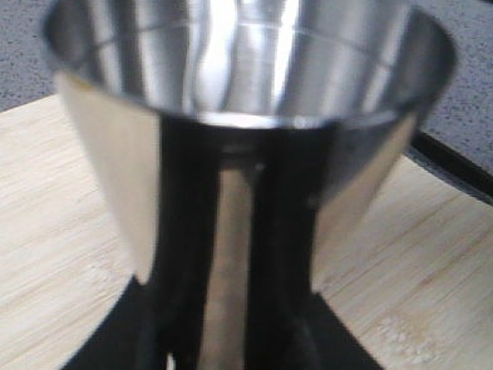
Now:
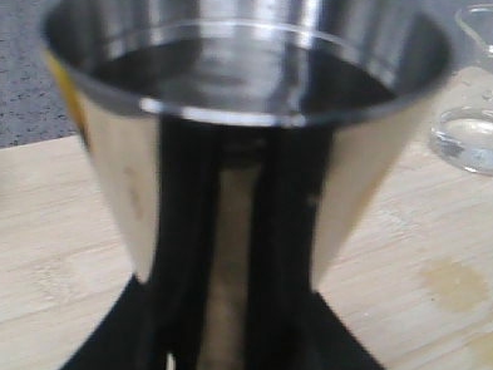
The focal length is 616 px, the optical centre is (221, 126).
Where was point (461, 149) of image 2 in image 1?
hidden
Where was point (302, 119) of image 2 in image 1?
moved
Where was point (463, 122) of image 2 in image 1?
hidden
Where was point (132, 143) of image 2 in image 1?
moved
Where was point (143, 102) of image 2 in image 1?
moved
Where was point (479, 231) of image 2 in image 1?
hidden
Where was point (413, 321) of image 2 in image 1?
out of view
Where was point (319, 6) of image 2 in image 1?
moved
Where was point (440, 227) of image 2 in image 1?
hidden
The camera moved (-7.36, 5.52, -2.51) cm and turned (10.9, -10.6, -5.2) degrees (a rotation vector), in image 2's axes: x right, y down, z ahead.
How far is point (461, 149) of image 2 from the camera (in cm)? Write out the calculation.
Same point in image 1: hidden, so can't triangulate
Estimated depth ≈ 26.7 cm
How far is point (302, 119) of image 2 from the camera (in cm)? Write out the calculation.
Same point in image 1: it moved, so can't triangulate
Estimated depth ≈ 5.4 cm
